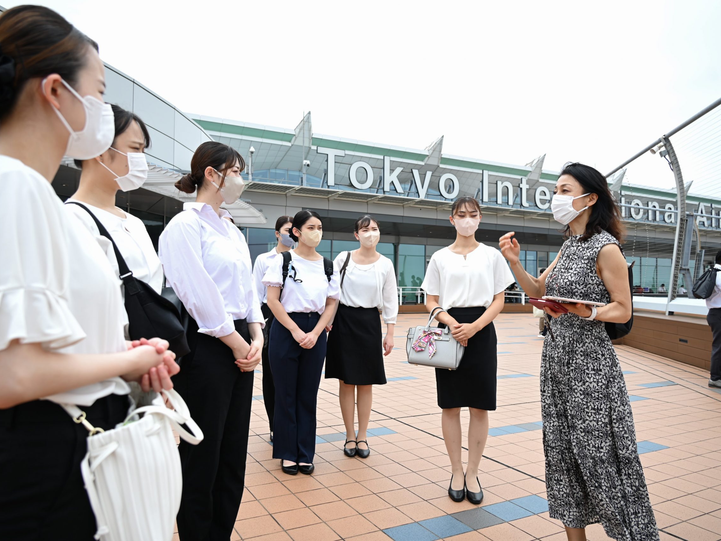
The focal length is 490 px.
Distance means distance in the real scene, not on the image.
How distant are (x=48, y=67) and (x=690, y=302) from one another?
414 inches

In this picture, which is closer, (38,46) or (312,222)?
(38,46)

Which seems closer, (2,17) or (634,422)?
(2,17)

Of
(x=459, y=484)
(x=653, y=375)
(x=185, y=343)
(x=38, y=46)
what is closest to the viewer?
(x=38, y=46)

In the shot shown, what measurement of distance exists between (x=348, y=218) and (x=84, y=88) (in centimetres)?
2060

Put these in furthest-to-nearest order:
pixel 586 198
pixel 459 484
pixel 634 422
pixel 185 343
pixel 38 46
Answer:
pixel 634 422, pixel 459 484, pixel 586 198, pixel 185 343, pixel 38 46

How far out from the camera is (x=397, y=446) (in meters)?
4.23

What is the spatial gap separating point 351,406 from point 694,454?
2.94 m

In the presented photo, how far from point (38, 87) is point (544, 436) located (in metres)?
2.52

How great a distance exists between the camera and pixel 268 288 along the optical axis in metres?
3.85

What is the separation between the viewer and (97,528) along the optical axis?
1.10 metres

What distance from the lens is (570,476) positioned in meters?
2.43

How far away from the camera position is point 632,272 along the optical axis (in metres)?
2.52

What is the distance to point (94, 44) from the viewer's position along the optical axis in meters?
1.23

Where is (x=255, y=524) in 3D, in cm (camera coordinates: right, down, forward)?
(-59, 143, 280)

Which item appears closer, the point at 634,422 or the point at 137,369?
the point at 137,369

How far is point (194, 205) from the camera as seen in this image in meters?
2.37

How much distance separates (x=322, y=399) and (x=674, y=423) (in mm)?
3831

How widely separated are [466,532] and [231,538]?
1.29 metres

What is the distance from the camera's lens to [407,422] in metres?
5.01

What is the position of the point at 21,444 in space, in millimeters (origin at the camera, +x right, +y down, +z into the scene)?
(-704, 360, 1028)

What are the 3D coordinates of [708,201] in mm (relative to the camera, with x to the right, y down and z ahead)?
(6098, -1202, 8618)

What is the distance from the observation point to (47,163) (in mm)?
1089
